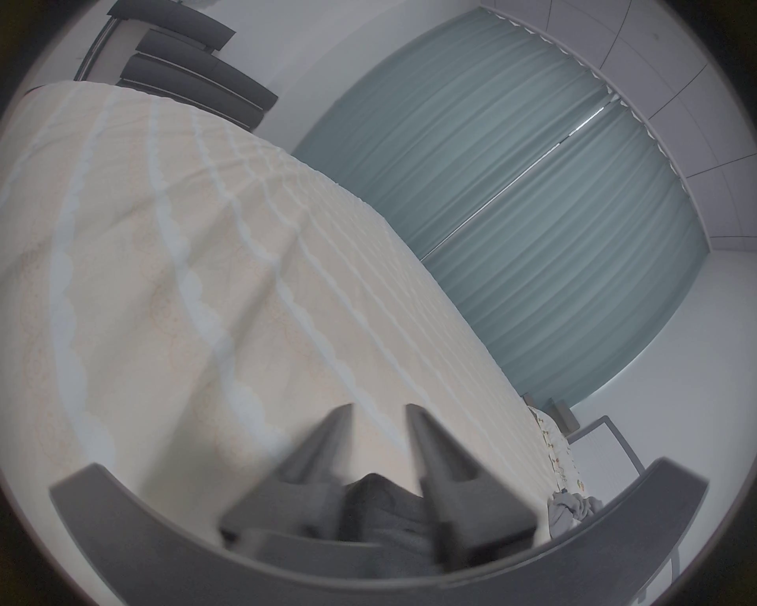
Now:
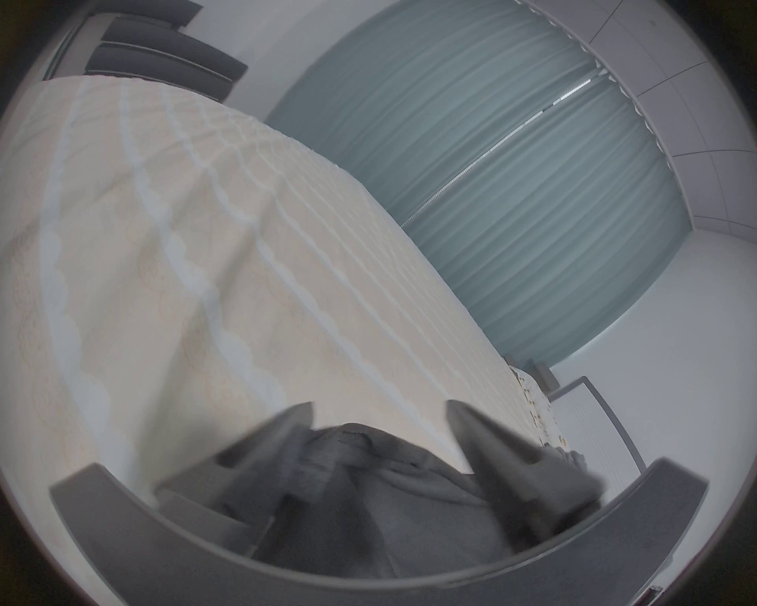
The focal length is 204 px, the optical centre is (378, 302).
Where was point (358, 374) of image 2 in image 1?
[373, 429]
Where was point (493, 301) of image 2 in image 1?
[512, 338]
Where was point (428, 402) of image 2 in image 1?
hidden
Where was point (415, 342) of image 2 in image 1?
[434, 389]
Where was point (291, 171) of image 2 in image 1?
[316, 206]
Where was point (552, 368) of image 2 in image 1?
[573, 408]
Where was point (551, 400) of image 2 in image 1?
[571, 442]
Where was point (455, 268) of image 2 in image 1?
[474, 304]
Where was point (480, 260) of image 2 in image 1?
[500, 296]
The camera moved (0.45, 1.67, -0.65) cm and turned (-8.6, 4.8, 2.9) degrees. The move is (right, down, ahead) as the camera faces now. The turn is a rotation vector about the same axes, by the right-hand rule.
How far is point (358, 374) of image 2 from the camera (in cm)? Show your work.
Match in image 1: (373, 429)
Lens distortion: too large to triangulate
Estimated depth ≈ 15.7 cm
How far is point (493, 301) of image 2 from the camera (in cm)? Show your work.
Match in image 1: (512, 338)
Lens distortion: too large to triangulate
Estimated depth ≈ 137.1 cm
